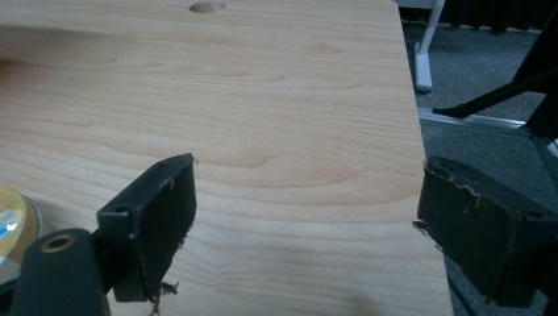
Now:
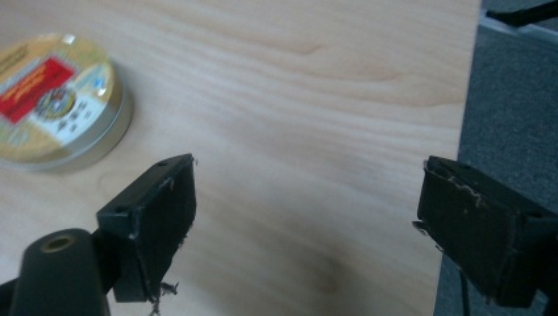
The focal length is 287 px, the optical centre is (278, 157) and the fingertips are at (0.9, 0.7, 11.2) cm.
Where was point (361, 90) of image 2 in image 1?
[319, 195]
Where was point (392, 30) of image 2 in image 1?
[340, 133]
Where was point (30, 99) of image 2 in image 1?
out of view
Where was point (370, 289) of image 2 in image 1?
out of view
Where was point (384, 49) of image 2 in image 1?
[336, 150]
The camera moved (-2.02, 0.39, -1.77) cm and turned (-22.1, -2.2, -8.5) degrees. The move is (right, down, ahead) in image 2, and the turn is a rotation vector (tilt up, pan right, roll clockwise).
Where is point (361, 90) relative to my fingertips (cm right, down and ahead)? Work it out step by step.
Same point in image 1: (319, 195)
Lens distortion: small
Without the rotation = (319, 195) rotated by (22.1, 2.2, 8.5) degrees = (334, 90)
Shift in x = 334 - 361 = -27 px
Pixels from centre = 334 - 278 = 56 px
Depth = (focal length * move right - pixels from centre * move ahead) / shift = (287 * (-2.02) - 56 * (-1.77)) / (-27) = (-579.74 - (-99.12)) / (-27) = -480.62 / (-27) = 17.8 cm
Right of the camera = (x - centre x) * depth / focal length = (361 - 278) * 17.8 / 287 = 5.1 cm
Down from the camera = (y - centre y) * depth / focal length = (90 - 157) * 17.8 / 287 = -4.2 cm
From the fingertips = (right, down, depth) - fingertips = (5.1, -4.2, 17.8) - (0.9, 0.7, 11.2) = (4.2, -4.9, 6.6) cm
Would the fingertips close on that exact spot? no
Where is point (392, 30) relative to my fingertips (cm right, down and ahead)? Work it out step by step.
Same point in image 1: (340, 133)
Lens distortion: small
Without the rotation = (340, 133) rotated by (22.1, 2.2, 8.5) degrees = (371, 23)
Shift in x = 371 - 392 = -21 px
Pixels from centre = 371 - 278 = 93 px
Depth = (focal length * move right - pixels from centre * move ahead) / shift = (287 * (-2.02) - 93 * (-1.77)) / (-21) = (-579.74 - (-164.61)) / (-21) = -415.13 / (-21) = 19.8 cm
Right of the camera = (x - centre x) * depth / focal length = (392 - 278) * 19.8 / 287 = 7.9 cm
Down from the camera = (y - centre y) * depth / focal length = (30 - 157) * 19.8 / 287 = -8.8 cm
From the fingertips = (right, down, depth) - fingertips = (7.9, -8.8, 19.8) - (0.9, 0.7, 11.2) = (7.0, -9.5, 8.6) cm
Would the fingertips close on that exact spot? no
